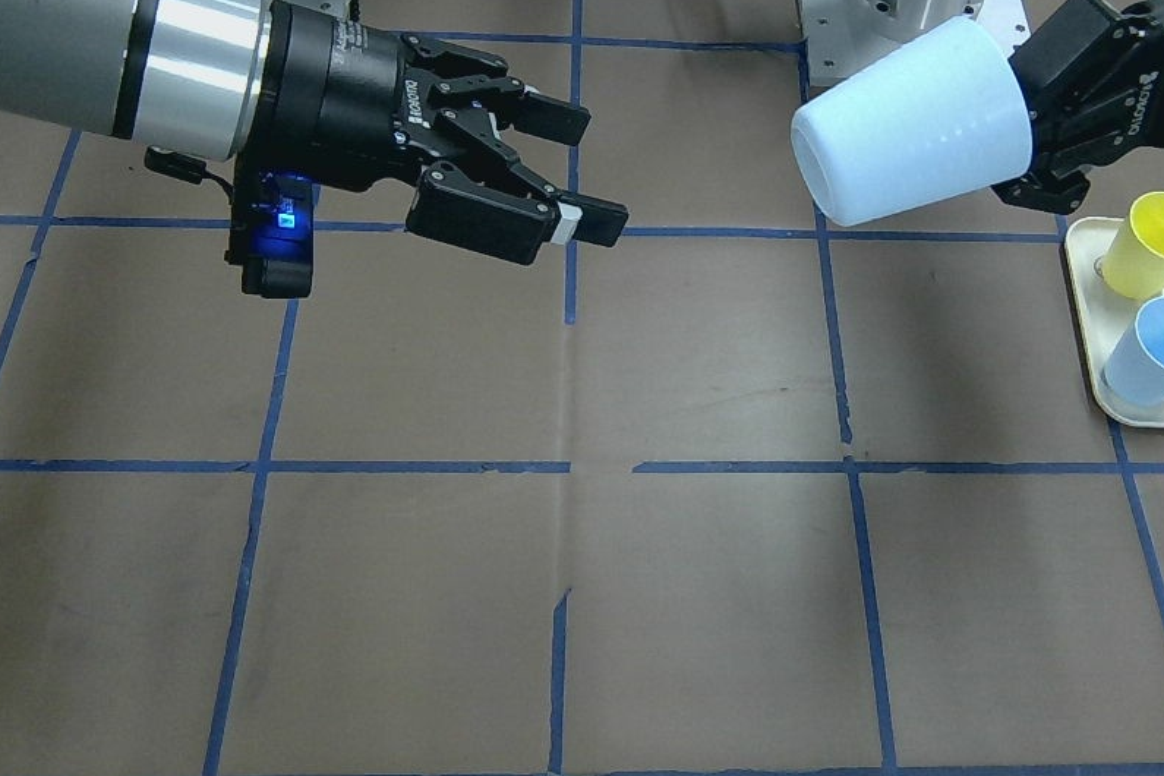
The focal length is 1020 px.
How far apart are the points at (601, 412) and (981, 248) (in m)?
0.41
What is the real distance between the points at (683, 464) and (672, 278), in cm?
18.3
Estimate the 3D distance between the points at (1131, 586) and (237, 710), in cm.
69.7
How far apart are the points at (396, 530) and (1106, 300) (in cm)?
67.1
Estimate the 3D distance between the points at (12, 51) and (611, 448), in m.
0.56
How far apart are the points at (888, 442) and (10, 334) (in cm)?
76.9
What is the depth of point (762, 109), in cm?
105.4
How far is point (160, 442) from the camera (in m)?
0.84
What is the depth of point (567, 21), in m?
1.10
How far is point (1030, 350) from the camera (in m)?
0.93
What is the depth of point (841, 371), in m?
0.91
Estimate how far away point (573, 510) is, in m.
0.83
